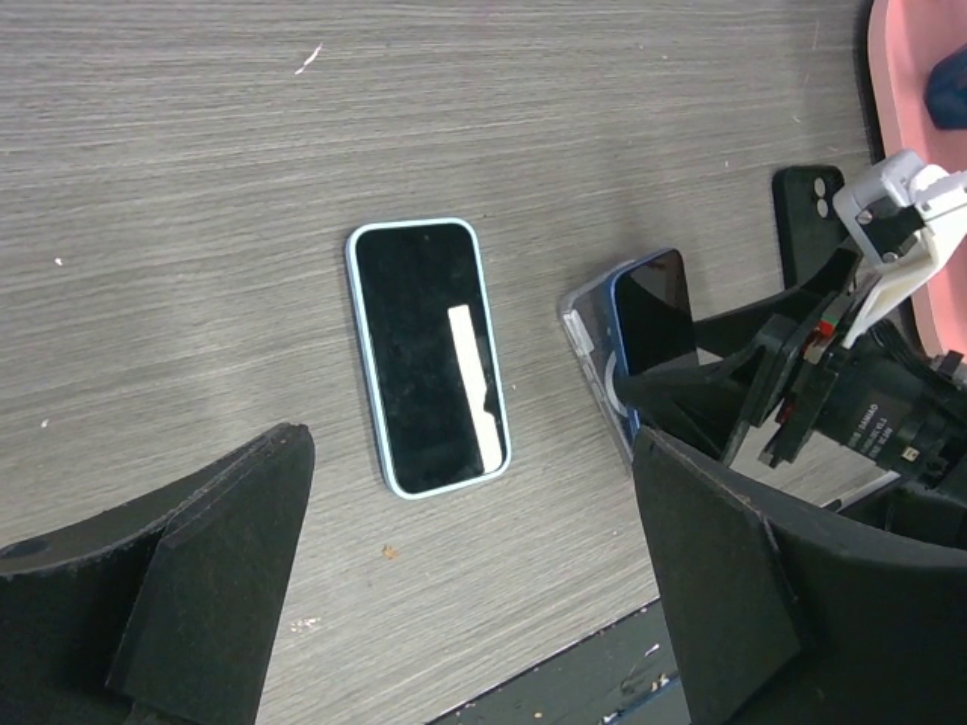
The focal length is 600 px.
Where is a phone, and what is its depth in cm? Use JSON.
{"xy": [417, 290], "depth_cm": 32.7}
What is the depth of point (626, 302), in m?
0.361
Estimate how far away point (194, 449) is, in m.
0.286
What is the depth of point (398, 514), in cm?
33.1
